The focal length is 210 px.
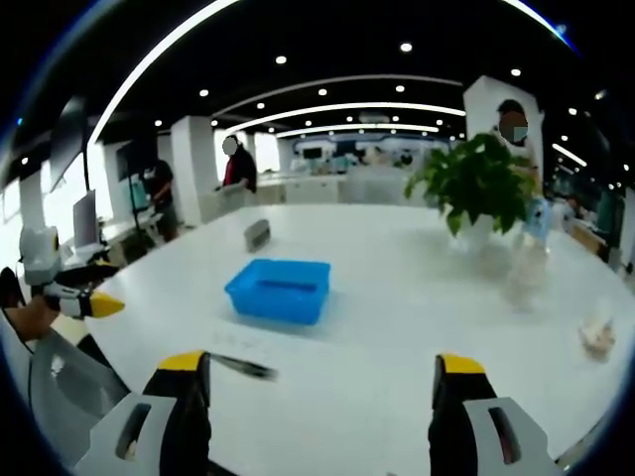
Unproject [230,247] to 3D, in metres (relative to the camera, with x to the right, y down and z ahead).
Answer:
(-0.303, -0.016, 0.666)

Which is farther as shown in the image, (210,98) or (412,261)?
(210,98)

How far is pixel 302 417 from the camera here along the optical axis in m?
0.182

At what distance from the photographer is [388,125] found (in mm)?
4342

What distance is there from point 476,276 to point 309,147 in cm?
541.2

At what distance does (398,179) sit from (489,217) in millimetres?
1367

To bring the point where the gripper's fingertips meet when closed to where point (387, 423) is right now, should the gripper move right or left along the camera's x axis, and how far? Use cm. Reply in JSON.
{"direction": "right", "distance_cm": 6.9}

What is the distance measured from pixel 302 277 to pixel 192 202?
401.2cm

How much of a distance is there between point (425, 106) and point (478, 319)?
4.929 metres

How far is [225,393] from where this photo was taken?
8.14 inches

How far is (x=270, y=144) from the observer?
16.182ft

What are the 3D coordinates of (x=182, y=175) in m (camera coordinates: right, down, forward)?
(-2.686, -1.501, 3.245)

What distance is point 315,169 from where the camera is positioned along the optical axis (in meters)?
5.166

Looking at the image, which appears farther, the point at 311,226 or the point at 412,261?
the point at 311,226

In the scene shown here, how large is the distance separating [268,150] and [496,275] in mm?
5596

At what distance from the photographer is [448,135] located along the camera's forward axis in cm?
406.4

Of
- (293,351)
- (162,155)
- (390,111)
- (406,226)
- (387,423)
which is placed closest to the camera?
(387,423)

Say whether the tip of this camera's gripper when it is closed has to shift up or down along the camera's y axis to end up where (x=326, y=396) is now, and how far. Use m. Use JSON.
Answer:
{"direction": "down", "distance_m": 0.110}

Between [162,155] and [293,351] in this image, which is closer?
[293,351]

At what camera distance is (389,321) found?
320mm

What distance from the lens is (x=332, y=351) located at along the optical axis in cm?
27.5

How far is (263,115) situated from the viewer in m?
4.358

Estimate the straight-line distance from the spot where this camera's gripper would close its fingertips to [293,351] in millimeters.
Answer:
179

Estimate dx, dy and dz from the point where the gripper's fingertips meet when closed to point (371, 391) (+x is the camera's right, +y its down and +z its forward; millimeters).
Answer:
(58, 106, 84)

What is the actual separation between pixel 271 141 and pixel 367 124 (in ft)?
8.298

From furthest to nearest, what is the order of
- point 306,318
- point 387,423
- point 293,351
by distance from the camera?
point 306,318 → point 293,351 → point 387,423

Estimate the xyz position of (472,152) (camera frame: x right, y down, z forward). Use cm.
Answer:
(38.3, -25.2, 38.3)
